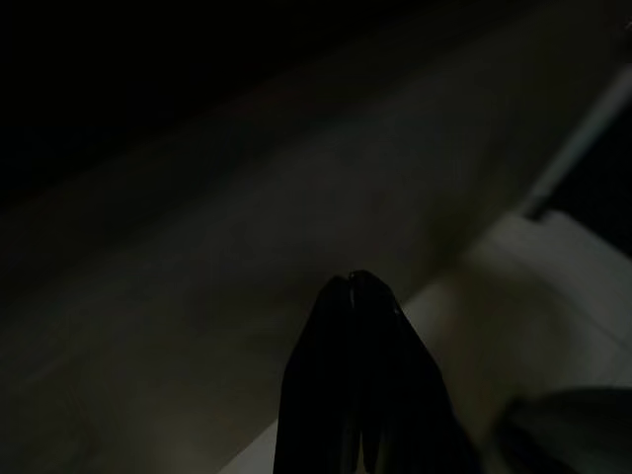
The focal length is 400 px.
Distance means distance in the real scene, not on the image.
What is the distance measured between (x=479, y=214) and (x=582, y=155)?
0.533 meters

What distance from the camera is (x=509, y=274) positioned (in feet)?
3.128

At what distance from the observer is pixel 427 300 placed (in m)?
0.904

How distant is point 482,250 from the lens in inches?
38.94

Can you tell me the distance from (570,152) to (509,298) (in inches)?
13.75

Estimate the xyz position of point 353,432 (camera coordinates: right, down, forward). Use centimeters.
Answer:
(0.6, 3.6, 7.3)

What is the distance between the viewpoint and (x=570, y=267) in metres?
0.976

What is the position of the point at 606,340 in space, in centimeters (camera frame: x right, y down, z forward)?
(63.7, 23.2, 88.1)

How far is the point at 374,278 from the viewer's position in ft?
0.322

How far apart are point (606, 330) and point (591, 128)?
454 millimetres

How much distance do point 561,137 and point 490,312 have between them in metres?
0.419

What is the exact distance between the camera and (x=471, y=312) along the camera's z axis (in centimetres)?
89.4

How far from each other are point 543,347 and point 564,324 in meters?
0.081

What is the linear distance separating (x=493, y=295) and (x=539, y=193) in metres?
0.316

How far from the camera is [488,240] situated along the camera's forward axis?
1.008 m

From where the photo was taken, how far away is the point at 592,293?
3.080ft

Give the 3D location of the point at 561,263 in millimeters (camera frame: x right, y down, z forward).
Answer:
(597, 69, 982)

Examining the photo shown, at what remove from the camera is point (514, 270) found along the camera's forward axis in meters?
0.962
